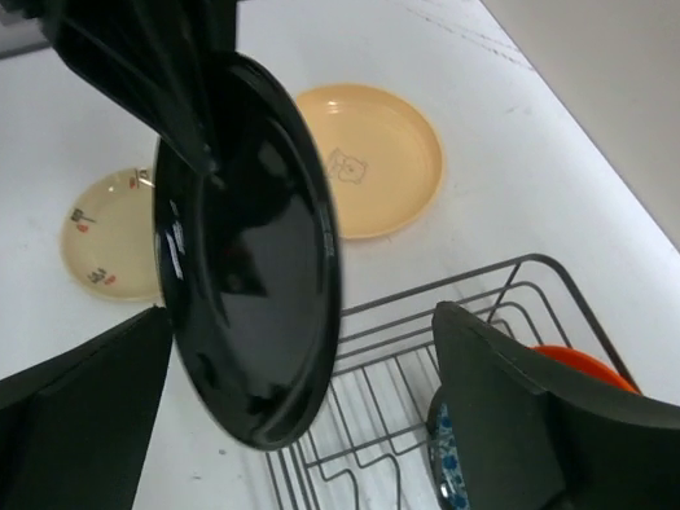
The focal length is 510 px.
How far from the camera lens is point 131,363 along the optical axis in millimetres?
118

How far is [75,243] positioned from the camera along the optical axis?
49.2 cm

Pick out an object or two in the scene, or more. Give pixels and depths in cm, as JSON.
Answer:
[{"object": "black plate", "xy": [246, 260], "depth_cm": 21.8}]

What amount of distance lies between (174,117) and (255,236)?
5.8 cm

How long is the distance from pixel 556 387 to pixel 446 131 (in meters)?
0.536

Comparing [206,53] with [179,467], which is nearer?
[206,53]

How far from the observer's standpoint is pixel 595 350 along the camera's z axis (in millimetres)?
481

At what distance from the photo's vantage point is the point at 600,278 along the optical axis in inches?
20.22

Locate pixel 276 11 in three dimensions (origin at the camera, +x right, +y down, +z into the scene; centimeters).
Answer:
(-8.4, -32.2, 66.6)

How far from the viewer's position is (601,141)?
58.0 centimetres

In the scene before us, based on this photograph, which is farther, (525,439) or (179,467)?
(179,467)

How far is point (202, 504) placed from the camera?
15.92 inches

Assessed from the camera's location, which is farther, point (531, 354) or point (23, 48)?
point (23, 48)

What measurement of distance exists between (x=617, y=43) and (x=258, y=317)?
50.5 cm

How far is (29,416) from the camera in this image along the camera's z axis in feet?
0.251

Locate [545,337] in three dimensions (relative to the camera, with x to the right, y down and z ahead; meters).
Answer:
(0.191, 0.076, 0.483)

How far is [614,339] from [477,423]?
0.440m

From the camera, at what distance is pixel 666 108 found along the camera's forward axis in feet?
1.622
